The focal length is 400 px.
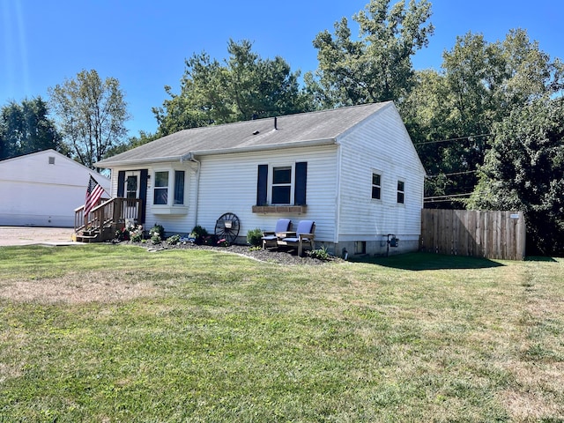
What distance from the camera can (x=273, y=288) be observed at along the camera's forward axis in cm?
618

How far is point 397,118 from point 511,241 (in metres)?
5.76

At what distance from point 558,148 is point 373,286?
42.7ft

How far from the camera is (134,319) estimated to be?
4234 mm

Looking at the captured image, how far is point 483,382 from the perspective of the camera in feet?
9.59

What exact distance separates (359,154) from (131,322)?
9.36m

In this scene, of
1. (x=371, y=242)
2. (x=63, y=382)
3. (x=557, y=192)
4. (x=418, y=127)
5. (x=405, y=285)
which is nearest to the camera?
(x=63, y=382)

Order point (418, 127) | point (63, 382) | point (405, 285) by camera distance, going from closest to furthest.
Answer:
point (63, 382)
point (405, 285)
point (418, 127)

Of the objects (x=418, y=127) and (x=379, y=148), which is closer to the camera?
(x=379, y=148)

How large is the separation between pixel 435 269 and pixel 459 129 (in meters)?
18.5

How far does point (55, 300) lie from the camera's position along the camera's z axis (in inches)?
192

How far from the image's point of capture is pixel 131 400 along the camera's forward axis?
2.50 m

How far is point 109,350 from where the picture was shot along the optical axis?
3316 millimetres

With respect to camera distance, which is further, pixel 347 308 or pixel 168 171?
pixel 168 171

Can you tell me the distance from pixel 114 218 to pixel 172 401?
43.7 ft

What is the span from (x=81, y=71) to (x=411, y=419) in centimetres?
4420

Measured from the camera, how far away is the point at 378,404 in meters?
2.55

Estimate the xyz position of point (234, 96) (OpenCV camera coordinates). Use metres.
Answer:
(-3.45, -8.41, 29.52)

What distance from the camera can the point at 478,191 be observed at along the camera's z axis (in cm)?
2031

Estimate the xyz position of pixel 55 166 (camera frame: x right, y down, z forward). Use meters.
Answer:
(-16.17, -3.18, 28.88)

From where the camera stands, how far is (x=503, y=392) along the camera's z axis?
2766 mm

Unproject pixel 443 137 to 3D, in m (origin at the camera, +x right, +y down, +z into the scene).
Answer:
(10.50, -4.83, 26.20)

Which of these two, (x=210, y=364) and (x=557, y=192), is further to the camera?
(x=557, y=192)
